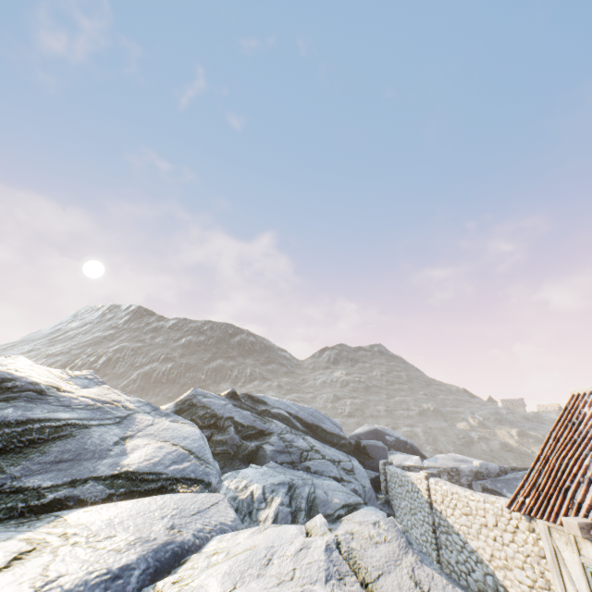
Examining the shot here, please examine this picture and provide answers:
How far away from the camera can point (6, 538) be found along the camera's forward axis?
4328mm

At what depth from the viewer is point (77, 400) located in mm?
9883

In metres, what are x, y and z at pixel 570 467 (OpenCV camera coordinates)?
(6.66, 4.17, 7.19)

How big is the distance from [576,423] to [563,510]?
8.93ft

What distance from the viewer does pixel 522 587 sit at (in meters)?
7.71

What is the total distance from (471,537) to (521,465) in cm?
5088

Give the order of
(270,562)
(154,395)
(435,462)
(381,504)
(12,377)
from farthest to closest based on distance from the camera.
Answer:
(154,395) → (435,462) → (381,504) → (12,377) → (270,562)

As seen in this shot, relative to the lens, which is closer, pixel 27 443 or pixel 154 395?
pixel 27 443

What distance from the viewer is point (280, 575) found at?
341 cm

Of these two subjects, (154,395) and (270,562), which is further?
(154,395)

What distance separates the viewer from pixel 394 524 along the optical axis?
4.15 metres

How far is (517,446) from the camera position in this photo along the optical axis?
55.7m

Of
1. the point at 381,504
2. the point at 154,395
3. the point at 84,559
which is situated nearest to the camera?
the point at 84,559

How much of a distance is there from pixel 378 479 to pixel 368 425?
10742mm

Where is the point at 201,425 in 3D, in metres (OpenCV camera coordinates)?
(-5.41, 7.41, 16.88)

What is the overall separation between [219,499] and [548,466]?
8453 millimetres

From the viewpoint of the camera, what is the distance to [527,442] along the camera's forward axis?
57.2 metres

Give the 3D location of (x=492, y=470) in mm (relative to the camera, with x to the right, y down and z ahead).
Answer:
(12648, 11220, 19047)

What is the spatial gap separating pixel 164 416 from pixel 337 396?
70.7 m

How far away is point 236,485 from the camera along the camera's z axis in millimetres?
10688

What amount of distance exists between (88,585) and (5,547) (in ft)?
5.38

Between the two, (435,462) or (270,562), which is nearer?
(270,562)

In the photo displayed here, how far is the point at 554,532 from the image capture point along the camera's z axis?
6547 millimetres
